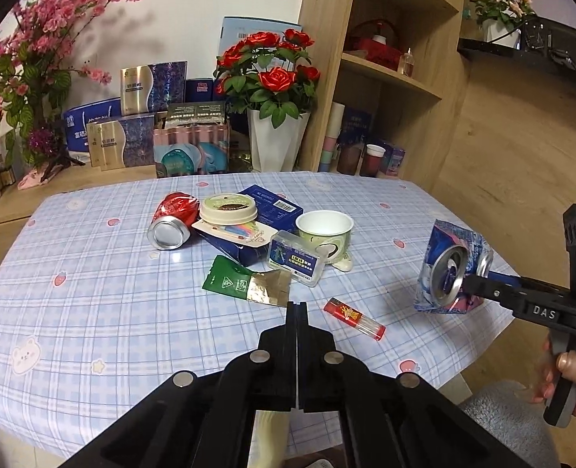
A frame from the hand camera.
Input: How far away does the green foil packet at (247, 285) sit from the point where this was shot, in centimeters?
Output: 29.9 centimeters
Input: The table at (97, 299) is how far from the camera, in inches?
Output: 9.8 inches
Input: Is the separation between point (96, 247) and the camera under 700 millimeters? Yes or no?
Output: Yes
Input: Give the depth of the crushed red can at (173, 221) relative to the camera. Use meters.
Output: 0.321 meters
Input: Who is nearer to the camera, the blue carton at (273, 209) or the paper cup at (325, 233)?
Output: The paper cup
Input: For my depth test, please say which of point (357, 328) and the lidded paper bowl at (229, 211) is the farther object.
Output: The lidded paper bowl at (229, 211)
